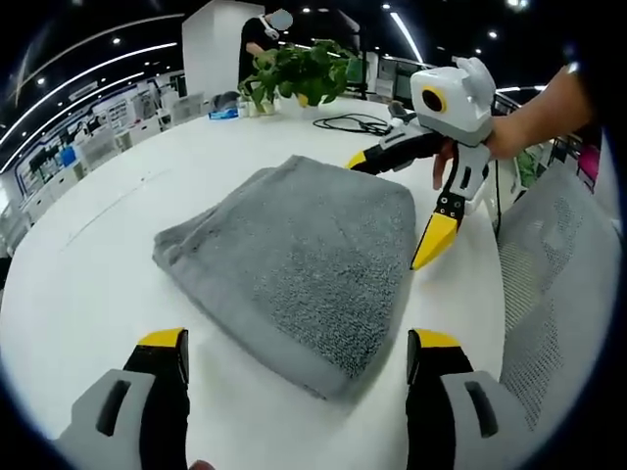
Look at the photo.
the leafy green potted plant @ [302, 73] depth value:
47.9 cm
the spot at pixel [182, 198] distance from viewpoint:
25.6 cm
lens-to-spot at pixel [204, 327] distance:
12.9 cm
estimated 3D distance, the leafy green potted plant @ [302, 73] to the spot at pixel [214, 393]:
70.8 cm
depth diff the spot at pixel [438, 242] - the spot at pixel [214, 393]:
3.6 cm
